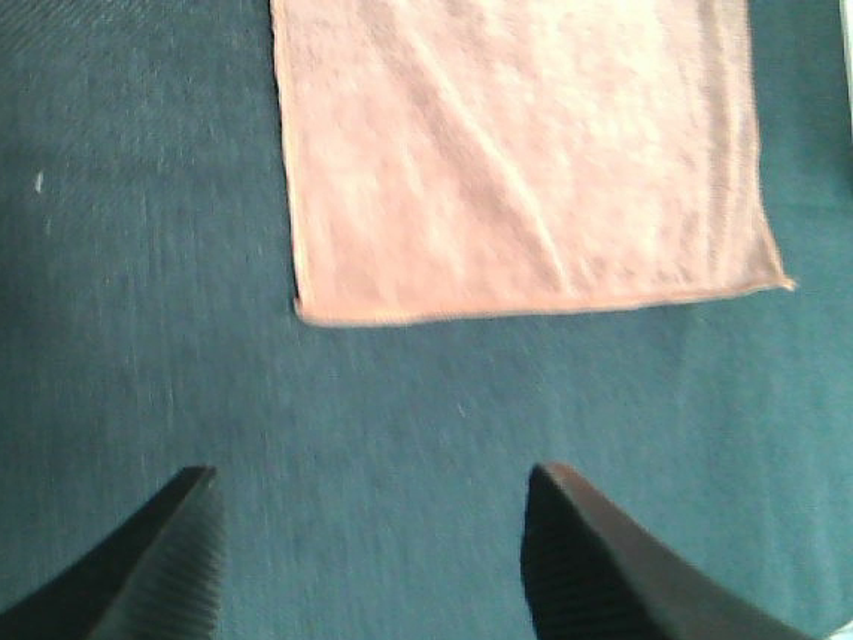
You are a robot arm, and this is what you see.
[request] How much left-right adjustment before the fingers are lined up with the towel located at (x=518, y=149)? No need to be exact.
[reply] Roughly 7cm right for the towel located at (x=518, y=149).
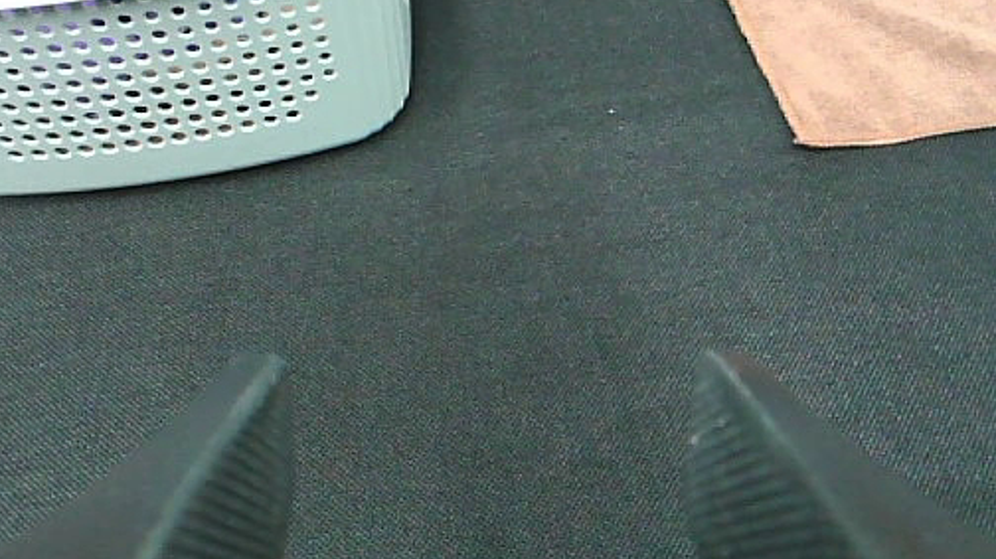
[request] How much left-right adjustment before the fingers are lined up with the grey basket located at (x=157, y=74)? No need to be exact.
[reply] Roughly 13cm left for the grey basket located at (x=157, y=74).
